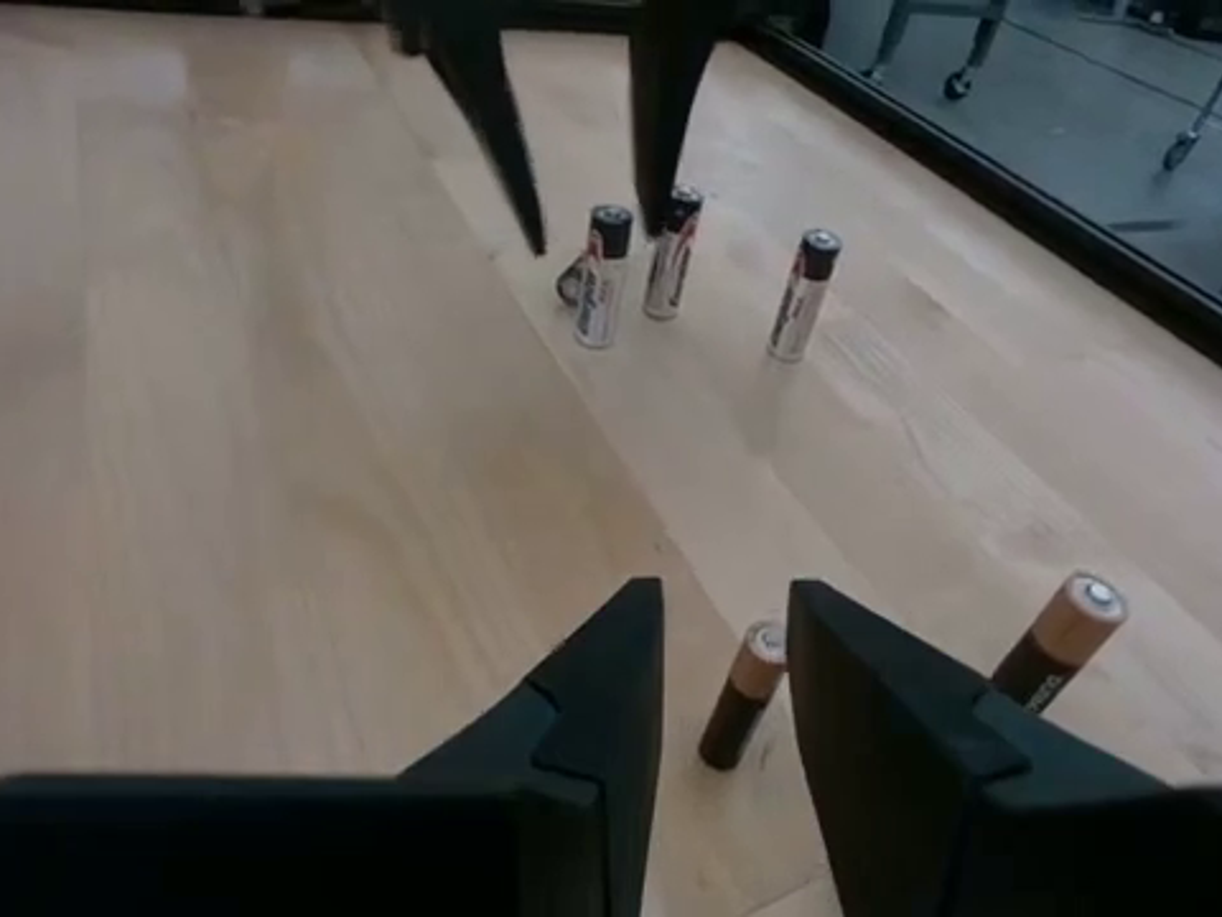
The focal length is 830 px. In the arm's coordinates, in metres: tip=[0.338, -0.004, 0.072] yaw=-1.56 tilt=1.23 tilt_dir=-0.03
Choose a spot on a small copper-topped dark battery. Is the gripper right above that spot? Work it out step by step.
Small copper-topped dark battery: at (762, 653)
Where the gripper would land: (659, 875)
Offset right in the image ≈ 0.014 m
Offset up in the image ≈ 0.024 m
Image right, in the arm's axes = (cos(yaw), sin(yaw)) = (cos(-1.56), sin(-1.56)) = (0.011, -1.000)
Image up, in the arm's axes = (-sin(yaw), cos(yaw)) = (1.000, 0.011)
Move = offset right × image right + offset up × image up = 0.014 × (0.011, -1.000) + 0.024 × (1.000, 0.011) = (0.024, -0.014) m
Target = tip + move = (0.338, -0.004) + (0.024, -0.014) = (0.362, -0.018) m
Length of the move = √(0.024² + (-0.014)²) = 0.028 m
Lined up (within 0.02 m)? 0.028 ≥ 0.02, so no
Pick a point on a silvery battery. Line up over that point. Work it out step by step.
Silvery battery: at (818, 245)
Where the gripper would land: (659, 875)
Offset right in the image ≈ 0.048 m
Offset up in the image ≈ 0.188 m
Image right, in the arm's axes = (cos(yaw), sin(yaw)) = (cos(-1.56), sin(-1.56)) = (0.011, -1.000)
Image up, in the arm's axes = (-sin(yaw), cos(yaw)) = (1.000, 0.011)
Move = offset right × image right + offset up × image up = 0.048 × (0.011, -1.000) + 0.188 × (1.000, 0.011) = (0.189, -0.046) m
Target = tip + move = (0.338, -0.004) + (0.189, -0.046) = (0.527, -0.050) m
Length of the move = √(0.189² + (-0.046)²) = 0.195 m
Lined up to begin with (within 0.02 m)? 0.195 ≥ 0.02, so no
